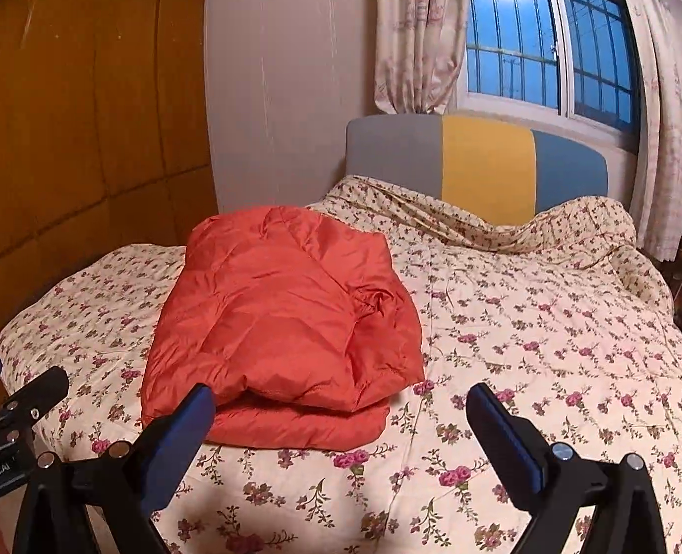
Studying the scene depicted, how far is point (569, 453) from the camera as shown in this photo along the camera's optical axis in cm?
5.4

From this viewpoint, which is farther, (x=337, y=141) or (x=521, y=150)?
(x=337, y=141)

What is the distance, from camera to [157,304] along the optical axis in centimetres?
49.7

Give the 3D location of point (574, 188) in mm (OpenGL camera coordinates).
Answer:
(945, 383, -934)

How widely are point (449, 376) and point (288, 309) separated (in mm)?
210

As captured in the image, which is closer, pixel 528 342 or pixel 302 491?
pixel 302 491

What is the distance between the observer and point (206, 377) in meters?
0.208

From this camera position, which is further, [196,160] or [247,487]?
[196,160]

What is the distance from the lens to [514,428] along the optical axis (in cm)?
7.1

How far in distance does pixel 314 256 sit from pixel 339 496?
24.5 cm

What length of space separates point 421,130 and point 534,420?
110.4 centimetres

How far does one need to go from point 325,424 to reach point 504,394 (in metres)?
0.216

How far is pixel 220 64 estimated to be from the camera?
1408mm

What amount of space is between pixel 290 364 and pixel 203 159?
1.837m

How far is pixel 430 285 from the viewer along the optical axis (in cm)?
52.8

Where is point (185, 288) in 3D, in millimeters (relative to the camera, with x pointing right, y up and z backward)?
(-172, -10, -308)

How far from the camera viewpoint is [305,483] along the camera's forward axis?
21.6 cm

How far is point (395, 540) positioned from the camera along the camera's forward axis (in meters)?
0.165

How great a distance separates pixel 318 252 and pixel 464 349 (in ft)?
0.753

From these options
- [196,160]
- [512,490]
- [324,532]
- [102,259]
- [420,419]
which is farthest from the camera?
[196,160]

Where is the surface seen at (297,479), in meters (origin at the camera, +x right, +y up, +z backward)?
(-0.038, -0.174, -0.220)

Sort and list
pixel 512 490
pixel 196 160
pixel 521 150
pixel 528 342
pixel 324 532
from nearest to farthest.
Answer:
pixel 512 490
pixel 324 532
pixel 528 342
pixel 521 150
pixel 196 160

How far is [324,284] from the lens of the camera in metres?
0.308
